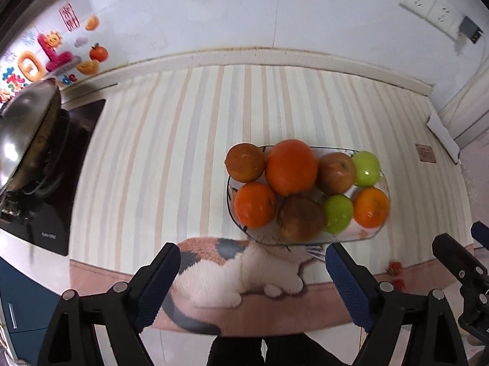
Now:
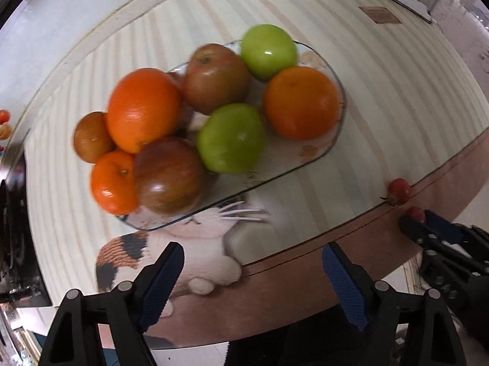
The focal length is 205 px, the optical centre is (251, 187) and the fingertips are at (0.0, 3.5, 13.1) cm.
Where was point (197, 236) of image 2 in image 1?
[285, 258]
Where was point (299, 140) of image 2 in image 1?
[362, 226]
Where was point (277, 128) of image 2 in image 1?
[356, 216]
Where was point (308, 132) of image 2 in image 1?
[368, 224]
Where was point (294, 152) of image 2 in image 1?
[356, 231]
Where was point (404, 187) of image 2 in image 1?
[399, 267]
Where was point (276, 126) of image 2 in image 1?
[356, 215]
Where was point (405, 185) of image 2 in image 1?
[400, 266]
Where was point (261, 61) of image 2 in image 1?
[362, 176]
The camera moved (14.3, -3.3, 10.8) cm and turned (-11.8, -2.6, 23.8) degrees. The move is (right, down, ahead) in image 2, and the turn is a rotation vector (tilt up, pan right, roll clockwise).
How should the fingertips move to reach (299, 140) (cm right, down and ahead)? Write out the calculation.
Same point in image 1: (362, 226)
Lens distortion: too large to triangulate
Depth by eye ≈ 16.2 cm
Right of the camera ≈ 3.9 cm
Down from the camera ≈ -3.9 cm
Offset = (right, down, depth) - fingertips = (3.9, -3.9, 16.2) - (0.0, 3.5, 13.1) = (3.9, -7.4, 3.1) cm
Between the fingers? no
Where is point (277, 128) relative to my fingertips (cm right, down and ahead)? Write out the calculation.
Same point in image 1: (356, 216)
Lens distortion: too large to triangulate
Depth by eye ≈ 15.8 cm
Right of the camera ≈ 2.0 cm
Down from the camera ≈ -4.7 cm
Offset = (right, down, depth) - fingertips = (2.0, -4.7, 15.8) - (0.0, 3.5, 13.1) = (2.0, -8.2, 2.7) cm
Between the fingers? no
